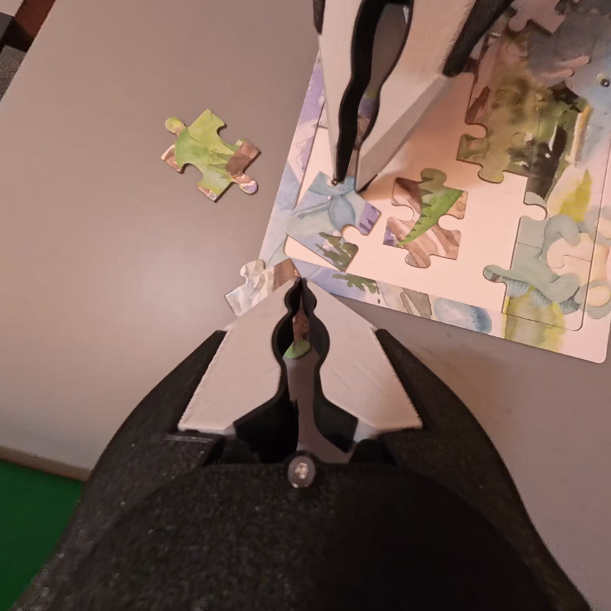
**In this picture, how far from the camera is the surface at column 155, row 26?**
Approx. 6.9 inches.

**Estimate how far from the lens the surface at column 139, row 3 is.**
Approx. 7.0 inches.

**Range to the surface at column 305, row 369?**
Approx. 6.0 inches.

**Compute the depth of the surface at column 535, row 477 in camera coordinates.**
Approx. 5.7 inches.

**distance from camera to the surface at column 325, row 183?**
Approx. 6.5 inches.

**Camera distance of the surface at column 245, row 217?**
Approx. 6.4 inches.

